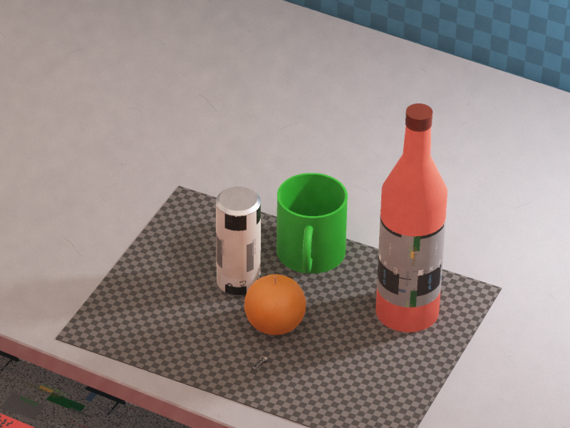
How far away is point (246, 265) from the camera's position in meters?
2.81

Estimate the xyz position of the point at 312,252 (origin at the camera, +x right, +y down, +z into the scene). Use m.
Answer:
(0.033, 0.047, 2.851)

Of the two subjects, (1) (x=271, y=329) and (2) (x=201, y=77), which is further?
(2) (x=201, y=77)

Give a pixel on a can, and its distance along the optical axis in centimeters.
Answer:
(238, 240), 277.7 centimeters

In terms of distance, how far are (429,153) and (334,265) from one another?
275 millimetres

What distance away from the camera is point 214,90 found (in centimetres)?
315.5

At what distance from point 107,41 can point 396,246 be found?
2.298ft

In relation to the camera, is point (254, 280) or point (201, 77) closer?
point (254, 280)

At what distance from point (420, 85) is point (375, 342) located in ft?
1.68

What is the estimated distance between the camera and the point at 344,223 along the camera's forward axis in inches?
112.42

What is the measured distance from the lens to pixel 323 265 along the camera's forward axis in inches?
112.87

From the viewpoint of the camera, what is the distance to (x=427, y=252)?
8.917 ft

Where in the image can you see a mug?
(311, 222)

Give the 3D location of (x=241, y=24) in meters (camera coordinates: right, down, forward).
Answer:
(-0.061, -0.263, 3.273)

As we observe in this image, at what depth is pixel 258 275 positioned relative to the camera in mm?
2834

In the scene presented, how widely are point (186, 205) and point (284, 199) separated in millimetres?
153

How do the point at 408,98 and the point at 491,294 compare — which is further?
the point at 408,98

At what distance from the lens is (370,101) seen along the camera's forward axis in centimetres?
314.1

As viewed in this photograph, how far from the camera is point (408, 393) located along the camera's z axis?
2715 millimetres
